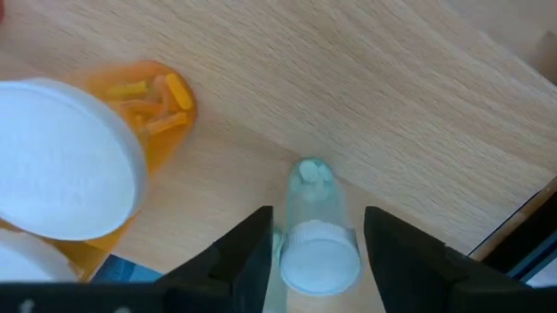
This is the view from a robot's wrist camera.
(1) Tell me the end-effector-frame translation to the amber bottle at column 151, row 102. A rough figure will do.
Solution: 7 cm to the left, 4 cm up, 3 cm forward
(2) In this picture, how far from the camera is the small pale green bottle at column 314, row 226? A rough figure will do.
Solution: roughly 10 cm
